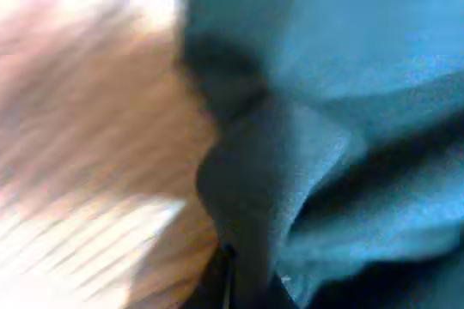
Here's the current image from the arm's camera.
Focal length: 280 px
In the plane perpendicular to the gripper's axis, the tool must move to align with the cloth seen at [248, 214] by 0.4 cm right and 1.2 cm up.
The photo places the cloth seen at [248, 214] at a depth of 9.5 cm.
